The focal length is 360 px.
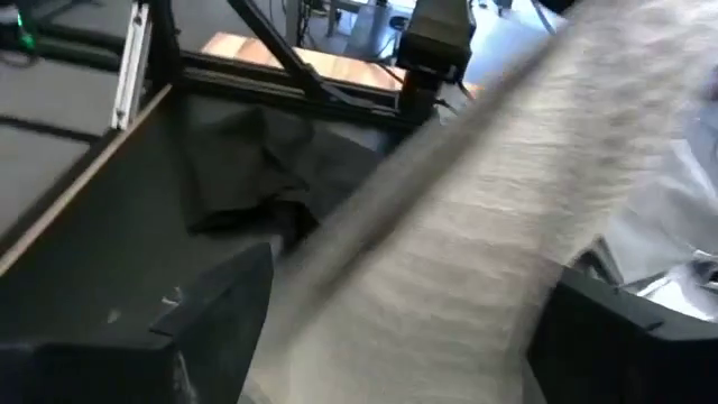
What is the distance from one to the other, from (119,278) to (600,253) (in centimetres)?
48.5

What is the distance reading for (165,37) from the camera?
474 millimetres

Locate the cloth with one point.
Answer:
(471, 226)

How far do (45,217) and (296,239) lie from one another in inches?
9.44

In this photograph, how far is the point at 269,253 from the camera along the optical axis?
0.101 meters

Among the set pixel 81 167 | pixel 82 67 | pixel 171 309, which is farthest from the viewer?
pixel 82 67

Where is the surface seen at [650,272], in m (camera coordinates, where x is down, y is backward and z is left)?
(0.082, -0.403, -0.327)

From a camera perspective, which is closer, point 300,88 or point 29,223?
point 29,223

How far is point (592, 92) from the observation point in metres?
0.083

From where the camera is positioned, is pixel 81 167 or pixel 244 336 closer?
pixel 244 336

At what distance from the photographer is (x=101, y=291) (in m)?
0.302

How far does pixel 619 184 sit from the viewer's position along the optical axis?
3.34 inches

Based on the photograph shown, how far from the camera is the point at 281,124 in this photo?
436 millimetres

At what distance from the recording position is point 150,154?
42.0 cm

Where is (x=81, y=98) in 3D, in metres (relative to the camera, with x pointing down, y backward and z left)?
(-0.129, -0.466, 0.356)

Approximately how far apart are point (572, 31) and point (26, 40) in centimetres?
69.7

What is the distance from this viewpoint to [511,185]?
85mm

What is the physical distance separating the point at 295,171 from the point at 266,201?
0.153 ft
